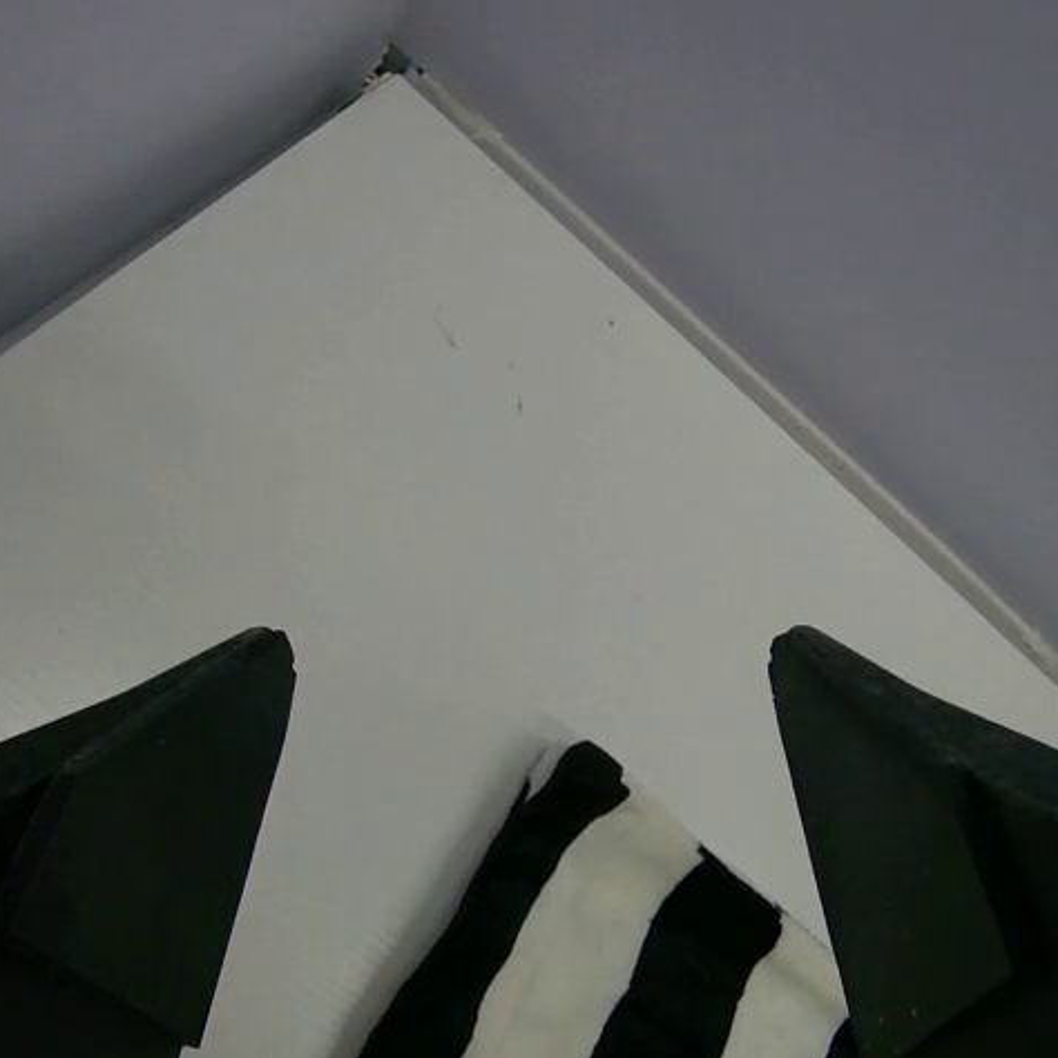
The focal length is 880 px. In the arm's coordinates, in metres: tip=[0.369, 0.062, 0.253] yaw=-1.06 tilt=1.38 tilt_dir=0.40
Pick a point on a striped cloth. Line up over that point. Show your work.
Striped cloth: pixel (599, 947)
Spot straight below the gripper: (248, 831)
Error right in the picture ≈ 0.156 m
Error up in the picture ≈ -0.039 m
Picture right, in the arm's axes = (cos(yaw), sin(yaw)) = (cos(-1.06), sin(-1.06)) = (0.489, -0.872)
Picture up, in the arm's axes = (-sin(yaw), cos(yaw)) = (0.872, 0.489)
Move = error right · picture right + error up · picture up = 0.156 · (0.489, -0.872) + (-0.039) · (0.872, 0.489) = (0.042, -0.155) m
Goal = tip + move = (0.369, 0.062) + (0.042, -0.155) = (0.411, -0.093) m
Distance to move = √(0.042² + (-0.155)²) = 0.161 m
Lined up before the move (within 0.02 m)? 0.161 ≥ 0.02, so no
